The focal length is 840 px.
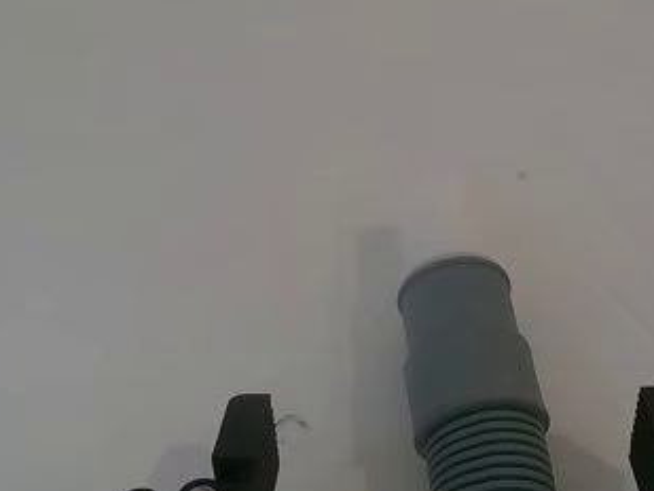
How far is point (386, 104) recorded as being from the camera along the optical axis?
237 mm

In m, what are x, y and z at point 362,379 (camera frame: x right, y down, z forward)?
(0.008, 0.030, 0.186)

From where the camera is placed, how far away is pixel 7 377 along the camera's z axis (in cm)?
20.5

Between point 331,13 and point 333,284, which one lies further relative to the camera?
point 331,13

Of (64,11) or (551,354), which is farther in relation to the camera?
(64,11)

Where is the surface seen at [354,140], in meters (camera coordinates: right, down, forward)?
(0.008, -0.028, 0.234)

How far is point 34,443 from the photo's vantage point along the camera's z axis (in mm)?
192

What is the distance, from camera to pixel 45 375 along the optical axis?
0.204 metres

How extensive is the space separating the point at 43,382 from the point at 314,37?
0.437 feet

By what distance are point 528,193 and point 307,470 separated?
0.085 metres

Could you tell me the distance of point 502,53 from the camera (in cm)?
23.7

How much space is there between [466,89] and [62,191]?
0.116 m

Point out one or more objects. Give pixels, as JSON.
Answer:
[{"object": "smooth cuff", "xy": [464, 333]}]

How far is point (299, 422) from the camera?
0.181 m

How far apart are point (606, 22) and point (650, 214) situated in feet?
0.257

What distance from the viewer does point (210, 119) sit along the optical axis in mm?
253

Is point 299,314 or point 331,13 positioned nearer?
point 299,314

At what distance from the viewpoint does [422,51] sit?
24.7 centimetres
